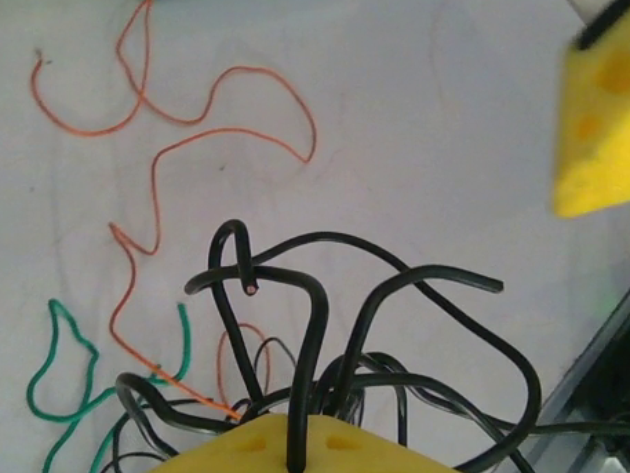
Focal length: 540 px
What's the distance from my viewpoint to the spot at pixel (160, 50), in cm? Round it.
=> Looks like 34 centimetres.
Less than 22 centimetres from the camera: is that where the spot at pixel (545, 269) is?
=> no
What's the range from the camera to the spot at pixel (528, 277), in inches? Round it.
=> That's 17 inches.
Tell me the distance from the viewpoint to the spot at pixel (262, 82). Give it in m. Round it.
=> Maybe 0.37 metres.
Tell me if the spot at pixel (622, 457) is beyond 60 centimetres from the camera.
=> no
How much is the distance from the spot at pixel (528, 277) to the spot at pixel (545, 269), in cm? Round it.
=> Looks like 2 centimetres.
